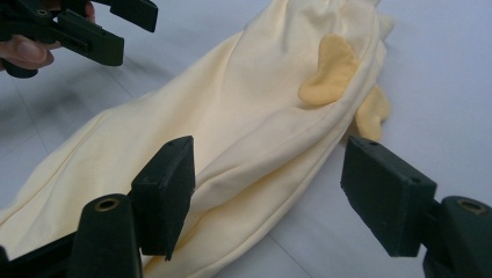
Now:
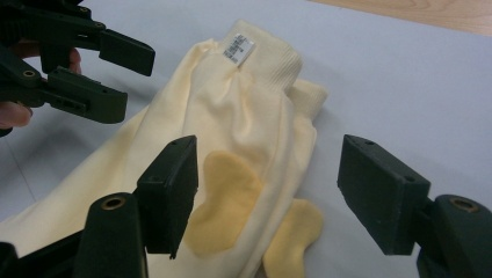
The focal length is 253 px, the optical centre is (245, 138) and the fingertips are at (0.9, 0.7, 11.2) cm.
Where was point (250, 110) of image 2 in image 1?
[347, 19]
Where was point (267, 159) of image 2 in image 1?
[362, 47]
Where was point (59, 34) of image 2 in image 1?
out of view
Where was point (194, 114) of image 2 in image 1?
[297, 24]
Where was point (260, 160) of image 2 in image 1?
[356, 47]
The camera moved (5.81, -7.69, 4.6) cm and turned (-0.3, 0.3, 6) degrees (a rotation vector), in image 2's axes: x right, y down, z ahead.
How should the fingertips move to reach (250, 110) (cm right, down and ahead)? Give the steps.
Match in image 1: (347, 19)
Lens distortion: small
With the camera's turn undone = (347, 19) rotated by (0.3, -0.3, -6) degrees = (333, 8)
Disparity in y = 8 - 110 = -102 px
Pixels from centre = 8 - 138 = -130 px
Depth = (focal length * move down - pixels from centre * move ahead) / disparity = (253 * (-7.69) - (-130) * 4.6) / (-102) = (-1945.57 - (-598)) / (-102) = -1347.57 / (-102) = 13.2 cm
Right of the camera = (x - centre x) * depth / focal length = (250 - 245) * 13.2 / 253 = 0.3 cm
Down from the camera = (y - centre y) * depth / focal length = (110 - 138) * 13.2 / 253 = -1.5 cm
Offset = (right, down, depth) - fingertips = (0.3, -1.5, 13.2) - (0.9, 0.7, 11.2) = (-0.6, -2.2, 2.0) cm
Between the fingers? no
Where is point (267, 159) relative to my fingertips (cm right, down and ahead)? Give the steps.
Match in image 1: (362, 47)
Lens distortion: small
With the camera's turn undone = (362, 47) rotated by (0.3, -0.3, -6) degrees = (350, 34)
Disparity in y = 34 - 159 = -125 px
Pixels from centre = 34 - 138 = -104 px
Depth = (focal length * move down - pixels from centre * move ahead) / disparity = (253 * (-7.69) - (-104) * 4.6) / (-125) = (-1945.57 - (-478.4)) / (-125) = -1467.17 / (-125) = 11.7 cm
Right of the camera = (x - centre x) * depth / focal length = (267 - 245) * 11.7 / 253 = 1.0 cm
Down from the camera = (y - centre y) * depth / focal length = (159 - 138) * 11.7 / 253 = 1.0 cm
Offset = (right, down, depth) - fingertips = (1.0, 1.0, 11.7) - (0.9, 0.7, 11.2) = (0.1, 0.3, 0.5) cm
Between the fingers? yes
